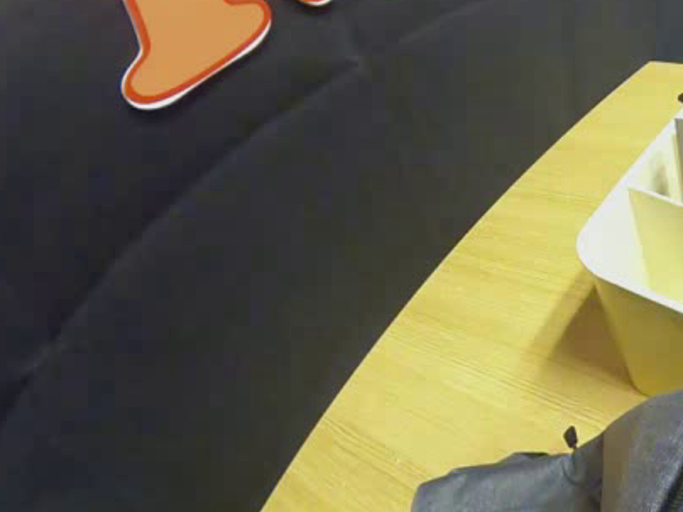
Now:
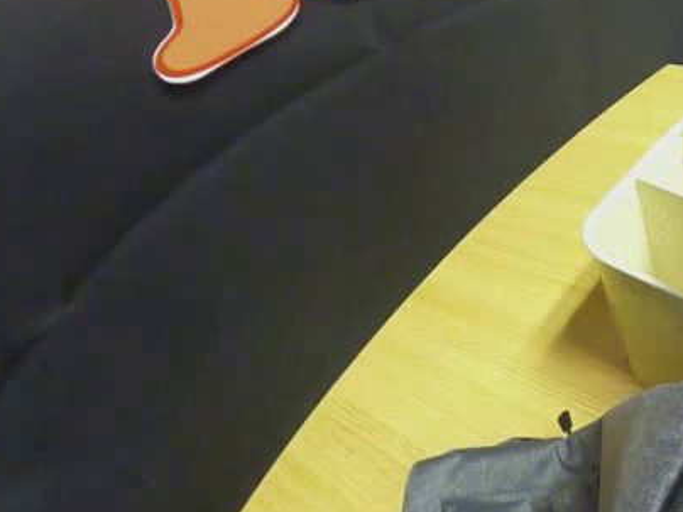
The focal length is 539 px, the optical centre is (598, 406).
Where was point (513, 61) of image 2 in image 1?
[494, 67]
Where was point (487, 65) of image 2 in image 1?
[468, 72]
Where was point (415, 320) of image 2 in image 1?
[408, 335]
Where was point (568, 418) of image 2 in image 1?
[574, 433]
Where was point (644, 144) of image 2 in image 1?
[634, 147]
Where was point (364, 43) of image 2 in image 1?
[341, 56]
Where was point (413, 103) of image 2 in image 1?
[394, 116]
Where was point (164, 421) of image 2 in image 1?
[163, 453]
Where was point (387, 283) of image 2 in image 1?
[379, 299]
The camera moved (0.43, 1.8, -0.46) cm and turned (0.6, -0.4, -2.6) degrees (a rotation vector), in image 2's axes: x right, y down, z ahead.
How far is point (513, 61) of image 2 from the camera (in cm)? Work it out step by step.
Same point in image 1: (494, 67)
Lens distortion: too large to triangulate
Depth by eye: about 49.1 cm
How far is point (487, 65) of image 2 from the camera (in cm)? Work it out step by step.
Same point in image 1: (468, 72)
Lens distortion: too large to triangulate
Depth by eye: about 46.4 cm
